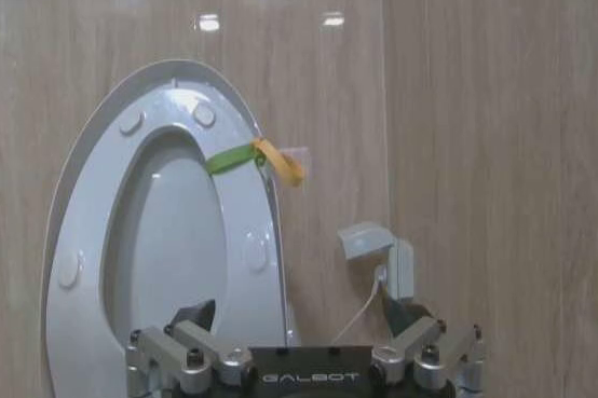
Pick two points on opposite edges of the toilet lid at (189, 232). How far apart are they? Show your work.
True size ≈ 37.6 cm
Opposite edges: (46, 245), (277, 225)
Size in the image = √((277 − 46)² + (245 − 225)²) = 232 px
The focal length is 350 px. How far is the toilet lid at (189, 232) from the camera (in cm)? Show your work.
Depth = focal length × true size ÷ size in the image = 350 × 37.6 ÷ 232 = 56.7 cm
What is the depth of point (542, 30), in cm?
39.8
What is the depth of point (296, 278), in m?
0.93
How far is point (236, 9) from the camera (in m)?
0.89
